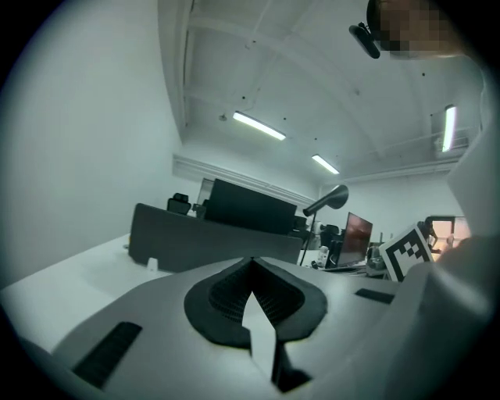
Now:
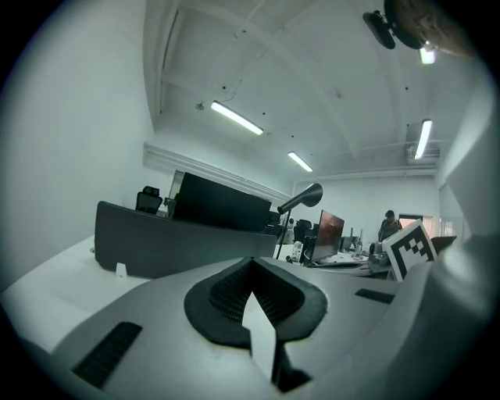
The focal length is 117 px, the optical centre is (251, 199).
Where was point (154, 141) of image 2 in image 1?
[182, 151]
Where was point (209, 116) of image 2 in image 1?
[232, 126]
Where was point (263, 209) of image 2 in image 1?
[288, 212]
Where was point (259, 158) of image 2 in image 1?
[283, 163]
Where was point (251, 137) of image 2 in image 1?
[274, 143]
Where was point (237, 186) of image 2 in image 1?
[262, 192]
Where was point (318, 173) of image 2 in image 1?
[345, 175]
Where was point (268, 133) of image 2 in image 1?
[290, 137]
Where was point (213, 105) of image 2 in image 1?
[235, 115]
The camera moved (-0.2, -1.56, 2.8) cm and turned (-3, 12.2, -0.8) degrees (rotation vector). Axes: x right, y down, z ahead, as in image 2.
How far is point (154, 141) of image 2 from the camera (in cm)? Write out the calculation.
In image 1: (182, 151)
Lens distortion: too large to triangulate
Estimated depth ~ 236.8 cm
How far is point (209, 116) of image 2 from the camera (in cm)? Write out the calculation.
In image 1: (232, 126)
Lens distortion: too large to triangulate
Estimated depth ~ 275.8 cm
